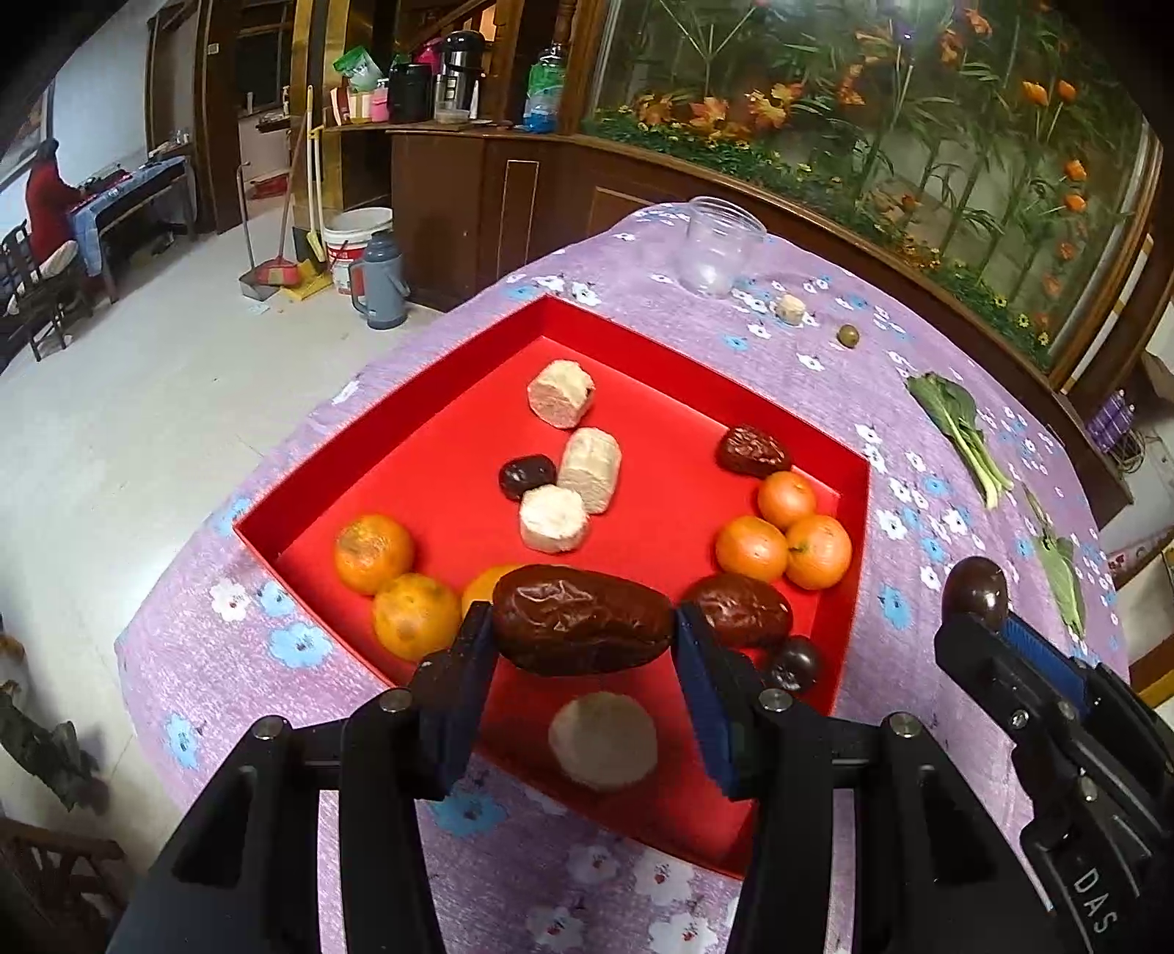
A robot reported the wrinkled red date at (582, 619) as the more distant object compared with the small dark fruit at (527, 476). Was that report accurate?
no
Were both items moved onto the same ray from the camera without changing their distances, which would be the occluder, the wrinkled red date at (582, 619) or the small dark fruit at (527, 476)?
the wrinkled red date
